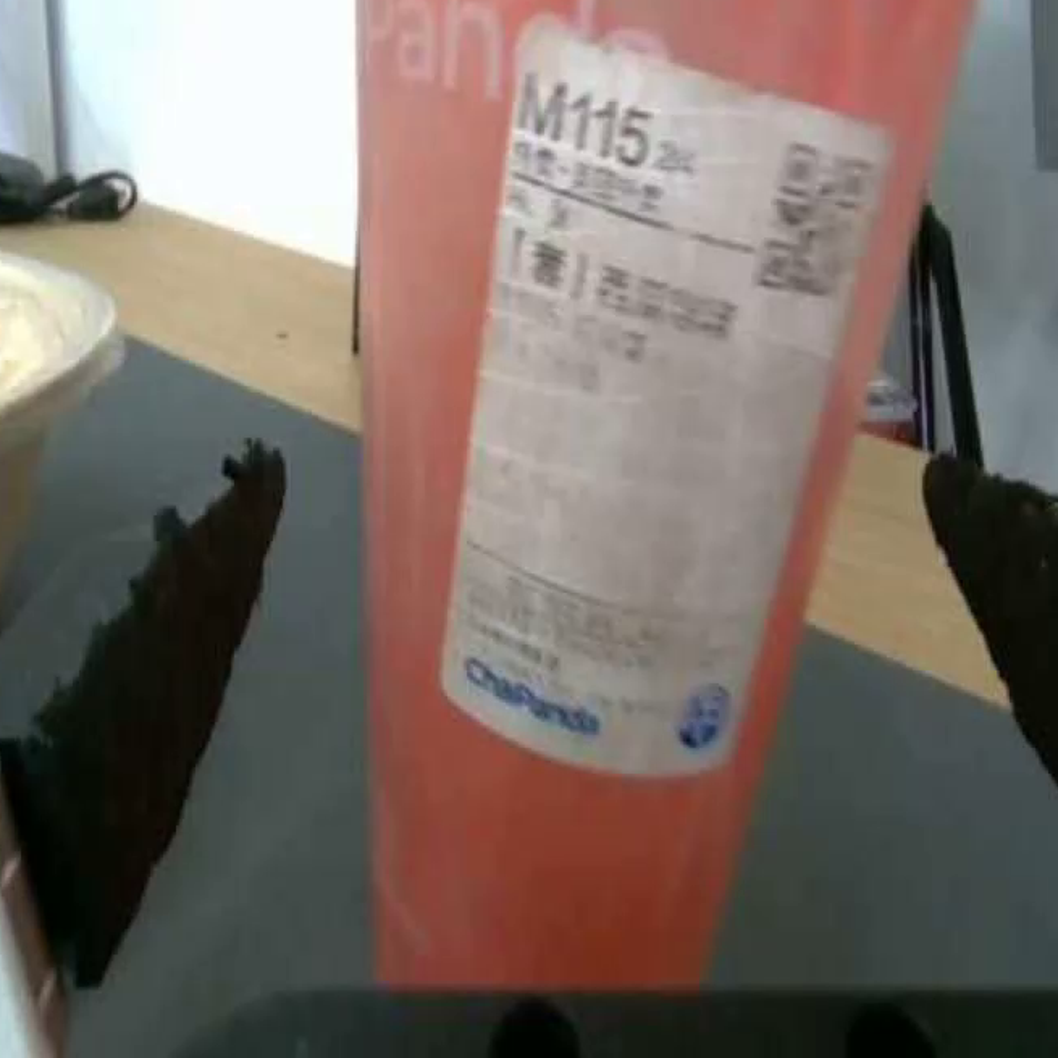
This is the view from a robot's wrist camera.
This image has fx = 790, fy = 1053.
check: width of the paper label located at [687, 212] < 2 centimetres? Return a boolean. Answer: False
